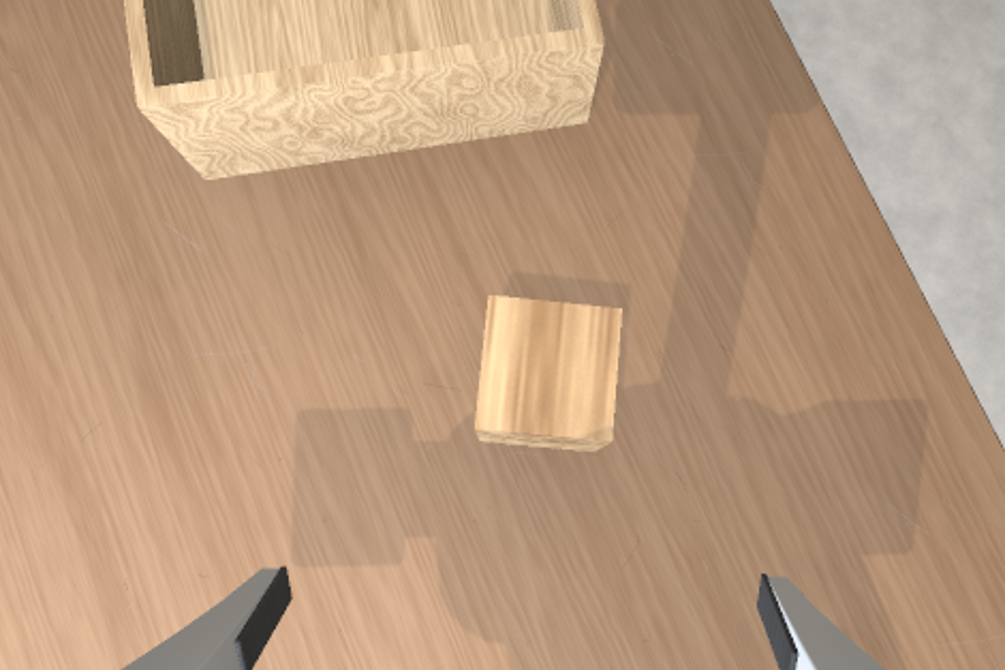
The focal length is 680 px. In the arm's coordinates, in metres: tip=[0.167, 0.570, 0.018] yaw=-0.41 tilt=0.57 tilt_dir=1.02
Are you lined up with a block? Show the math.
Block: pixel (548, 373)
Spot straight below the gripper: (515, 551)
Gap right in the picture ≈ 0.009 m
Gap up in the picture ≈ 0.058 m
Picture right, in the arm's axes = (cos(yaw), sin(yaw)) = (cos(-0.41), sin(-0.41)) = (0.917, -0.399)
Picture up, in the arm's axes = (-sin(yaw), cos(yaw)) = (0.399, 0.917)
Move = gap right · picture right + gap up · picture up = 0.009 · (0.917, -0.399) + 0.058 · (0.399, 0.917) = (0.031, 0.050) m
Target = tip + move = (0.167, 0.570) + (0.031, 0.050) = (0.198, 0.620) m
Distance to move = √(0.031² + 0.050²) = 0.059 m
Lined up (within 0.02 m)? 0.059 ≥ 0.02, so no
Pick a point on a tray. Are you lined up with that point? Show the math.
Tray: pixel (353, 1)
Spot straight below the gripper: (515, 551)
Gap right in the picture ≈ -0.070 m
Gap up in the picture ≈ 0.217 m
Picture right, in the arm's axes = (cos(yaw), sin(yaw)) = (cos(-0.41), sin(-0.41)) = (0.917, -0.399)
Picture up, in the arm's axes = (-sin(yaw), cos(yaw)) = (0.399, 0.917)
Move = gap right · picture right + gap up · picture up = -0.070 · (0.917, -0.399) + 0.217 · (0.399, 0.917) = (0.022, 0.227) m
Target = tip + move = (0.167, 0.570) + (0.022, 0.227) = (0.189, 0.797) m
Distance to move = √(0.022² + 0.227²) = 0.228 m
Lined up (within 0.02 m)? 0.228 ≥ 0.02, so no
